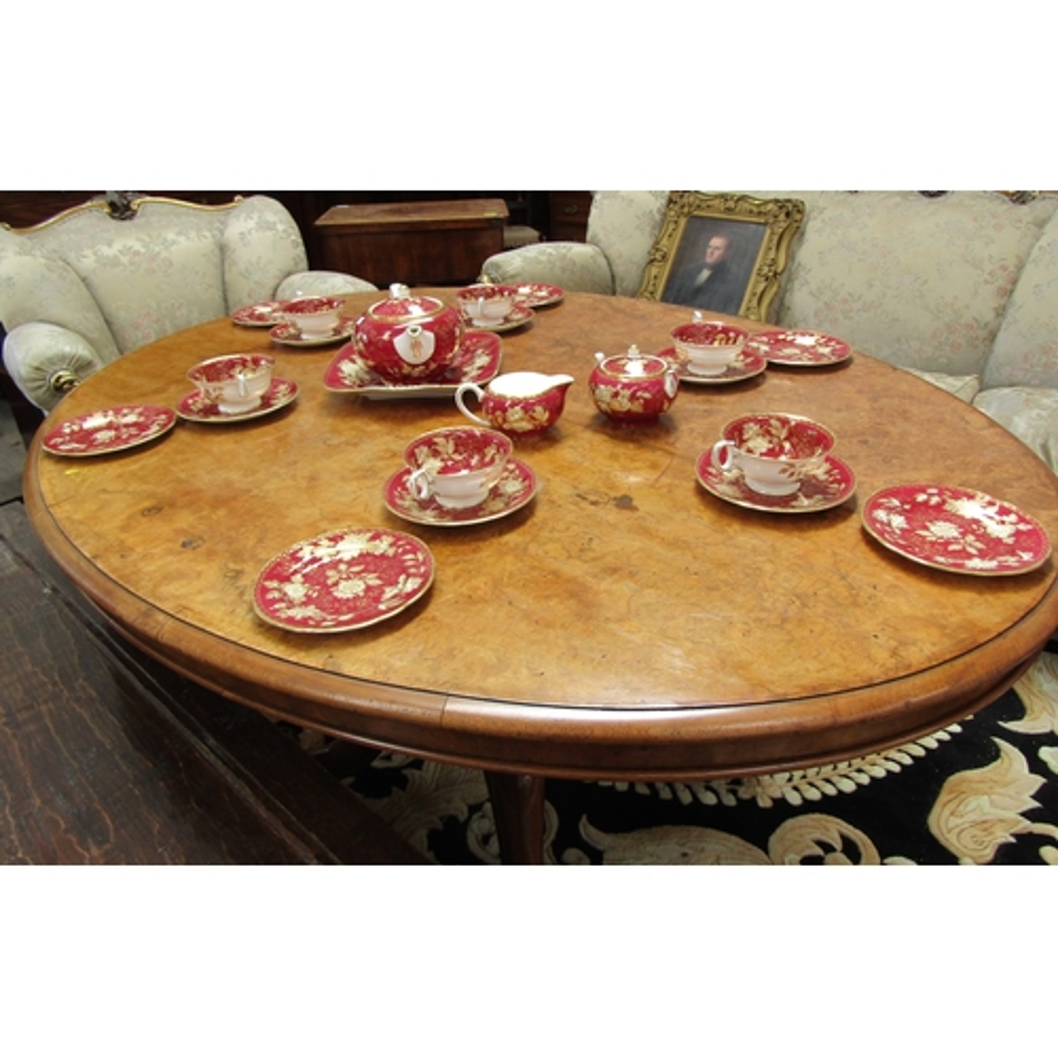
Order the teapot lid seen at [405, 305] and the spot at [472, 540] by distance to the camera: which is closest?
spot at [472, 540]
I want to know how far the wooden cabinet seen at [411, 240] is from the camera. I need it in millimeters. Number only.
2767
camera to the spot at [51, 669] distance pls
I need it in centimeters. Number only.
114.4
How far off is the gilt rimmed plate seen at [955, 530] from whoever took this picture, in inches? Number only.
35.7
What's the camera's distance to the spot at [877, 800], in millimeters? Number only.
1364
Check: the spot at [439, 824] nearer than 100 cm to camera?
no
